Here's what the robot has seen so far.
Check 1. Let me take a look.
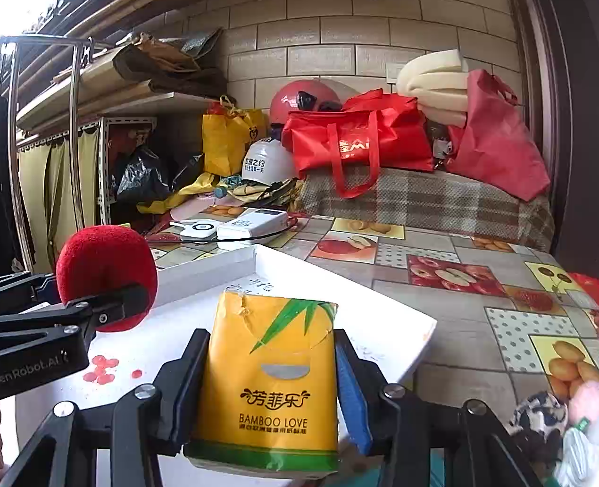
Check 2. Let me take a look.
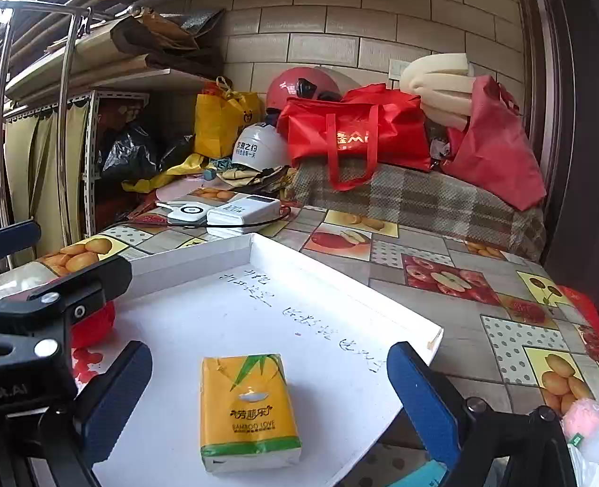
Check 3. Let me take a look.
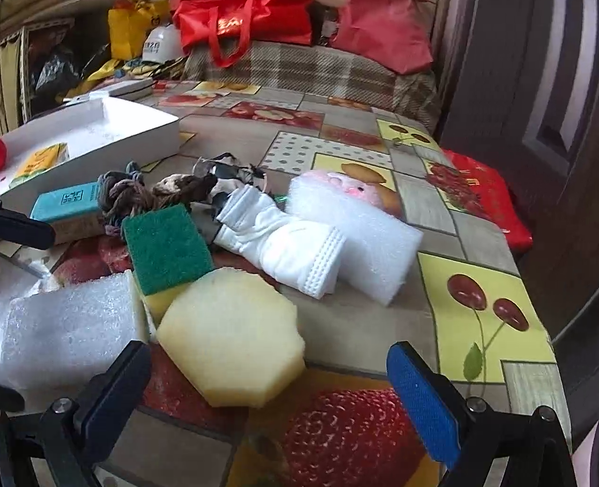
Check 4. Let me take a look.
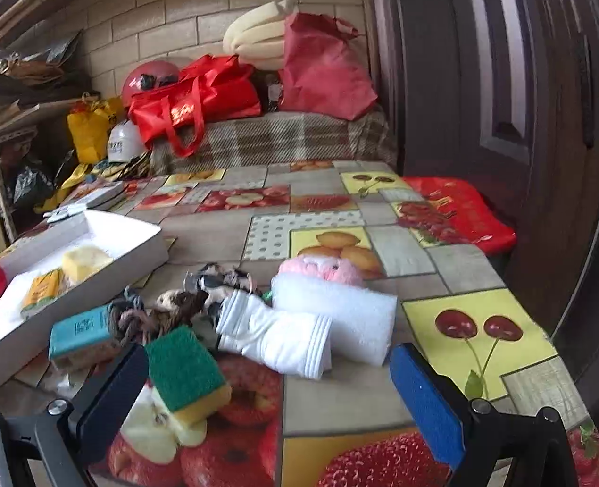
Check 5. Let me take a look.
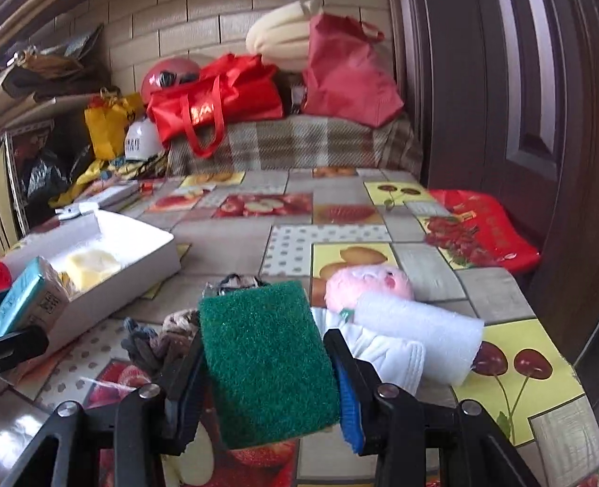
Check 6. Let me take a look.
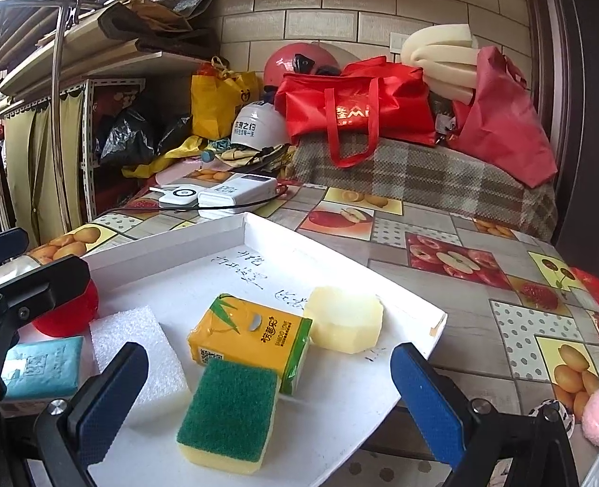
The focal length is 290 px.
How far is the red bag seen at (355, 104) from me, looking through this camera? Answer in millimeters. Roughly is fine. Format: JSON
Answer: {"result_mm": 634}
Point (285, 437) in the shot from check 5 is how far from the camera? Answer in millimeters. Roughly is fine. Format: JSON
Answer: {"result_mm": 77}
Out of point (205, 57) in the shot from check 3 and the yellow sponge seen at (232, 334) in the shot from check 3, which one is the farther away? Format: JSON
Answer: {"result": "point (205, 57) in the shot from check 3"}
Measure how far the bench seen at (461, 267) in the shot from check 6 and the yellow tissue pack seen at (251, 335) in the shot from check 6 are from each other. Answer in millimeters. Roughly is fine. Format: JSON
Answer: {"result_mm": 314}
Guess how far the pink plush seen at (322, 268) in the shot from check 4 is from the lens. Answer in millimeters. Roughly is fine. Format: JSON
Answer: {"result_mm": 231}
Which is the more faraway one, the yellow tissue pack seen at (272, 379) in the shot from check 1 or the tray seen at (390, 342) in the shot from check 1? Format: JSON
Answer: {"result": "tray"}
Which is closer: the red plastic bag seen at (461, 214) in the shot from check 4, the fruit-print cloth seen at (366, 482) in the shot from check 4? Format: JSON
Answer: {"result": "fruit-print cloth"}
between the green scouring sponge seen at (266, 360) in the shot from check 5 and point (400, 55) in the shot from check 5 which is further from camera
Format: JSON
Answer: {"result": "point (400, 55) in the shot from check 5"}
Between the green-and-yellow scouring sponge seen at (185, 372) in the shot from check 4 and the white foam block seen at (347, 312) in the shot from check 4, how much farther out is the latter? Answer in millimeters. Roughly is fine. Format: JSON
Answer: {"result_mm": 30}
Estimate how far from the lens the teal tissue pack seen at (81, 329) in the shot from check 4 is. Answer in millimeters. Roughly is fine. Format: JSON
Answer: {"result_mm": 181}
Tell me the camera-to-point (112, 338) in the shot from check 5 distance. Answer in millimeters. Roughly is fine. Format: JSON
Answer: {"result_mm": 211}
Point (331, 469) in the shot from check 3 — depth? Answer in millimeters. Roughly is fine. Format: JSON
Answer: {"result_mm": 100}
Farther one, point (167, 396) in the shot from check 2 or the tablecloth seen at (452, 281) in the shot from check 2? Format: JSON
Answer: {"result": "tablecloth seen at (452, 281) in the shot from check 2"}
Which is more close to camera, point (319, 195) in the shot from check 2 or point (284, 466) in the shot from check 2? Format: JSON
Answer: {"result": "point (284, 466) in the shot from check 2"}
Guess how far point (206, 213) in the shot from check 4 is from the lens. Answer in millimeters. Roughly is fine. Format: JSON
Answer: {"result_mm": 456}
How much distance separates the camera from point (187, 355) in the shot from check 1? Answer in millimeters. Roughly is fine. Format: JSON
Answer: {"result_mm": 88}
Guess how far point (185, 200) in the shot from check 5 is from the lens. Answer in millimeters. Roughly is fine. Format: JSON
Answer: {"result_mm": 541}
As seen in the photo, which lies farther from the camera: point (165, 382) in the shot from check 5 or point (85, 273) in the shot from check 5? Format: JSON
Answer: {"result": "point (85, 273) in the shot from check 5"}
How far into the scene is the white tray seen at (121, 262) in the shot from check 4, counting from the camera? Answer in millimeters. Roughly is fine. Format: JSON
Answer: {"result_mm": 265}
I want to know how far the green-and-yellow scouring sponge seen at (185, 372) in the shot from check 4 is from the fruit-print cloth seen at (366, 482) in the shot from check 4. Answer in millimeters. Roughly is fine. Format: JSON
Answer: {"result_mm": 125}
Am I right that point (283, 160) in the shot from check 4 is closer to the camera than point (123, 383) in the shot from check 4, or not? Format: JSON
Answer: {"result": false}
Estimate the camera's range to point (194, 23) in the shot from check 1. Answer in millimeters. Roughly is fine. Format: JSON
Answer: {"result_mm": 1039}
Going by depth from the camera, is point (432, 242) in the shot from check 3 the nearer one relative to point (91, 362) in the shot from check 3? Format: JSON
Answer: {"result": false}
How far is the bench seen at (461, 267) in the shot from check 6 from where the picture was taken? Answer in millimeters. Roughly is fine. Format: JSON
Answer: {"result_mm": 357}
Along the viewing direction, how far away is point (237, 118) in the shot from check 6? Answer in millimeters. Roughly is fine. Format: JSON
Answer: {"result_mm": 860}
